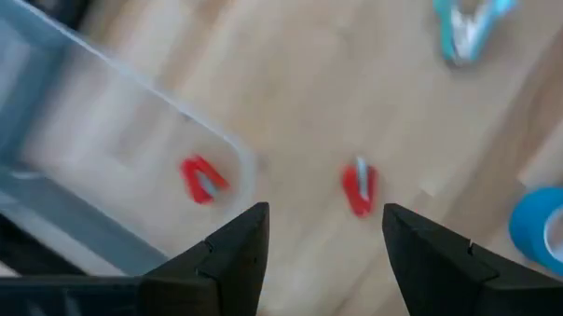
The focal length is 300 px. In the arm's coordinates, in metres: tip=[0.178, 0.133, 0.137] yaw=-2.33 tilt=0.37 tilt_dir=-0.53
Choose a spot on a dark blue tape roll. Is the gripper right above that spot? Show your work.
Dark blue tape roll: pixel (545, 201)
Going straight down, the gripper lands at: (328, 195)
Error right in the picture: about 0.160 m
Error up in the picture: about -0.004 m
Picture right, in the arm's axes = (cos(yaw), sin(yaw)) = (cos(-2.33), sin(-2.33)) = (-0.688, -0.725)
Picture up, in the arm's axes = (-sin(yaw), cos(yaw)) = (0.725, -0.688)
Move = error right * picture right + error up * picture up = 0.160 * (-0.688, -0.725) + (-0.004) * (0.725, -0.688) = (-0.113, -0.113) m
Target = tip + move = (0.178, 0.133) + (-0.113, -0.113) = (0.065, 0.020) m
Length of the move = sqrt((-0.113)^2 + (-0.113)^2) = 0.160 m
Lined up (within 0.02 m)? 0.160 >= 0.02, so no
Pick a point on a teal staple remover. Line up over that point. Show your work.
Teal staple remover: pixel (467, 28)
Going straight down, the gripper lands at: (328, 195)
Error right in the picture: about 0.102 m
Error up in the picture: about 0.123 m
Picture right, in the arm's axes = (cos(yaw), sin(yaw)) = (cos(-2.33), sin(-2.33)) = (-0.688, -0.725)
Picture up, in the arm's axes = (-sin(yaw), cos(yaw)) = (0.725, -0.688)
Move = error right * picture right + error up * picture up = 0.102 * (-0.688, -0.725) + 0.123 * (0.725, -0.688) = (0.019, -0.159) m
Target = tip + move = (0.178, 0.133) + (0.019, -0.159) = (0.197, -0.026) m
Length of the move = sqrt(0.019^2 + (-0.159)^2) = 0.160 m
Already lined up (within 0.02 m)? 0.160 >= 0.02, so no
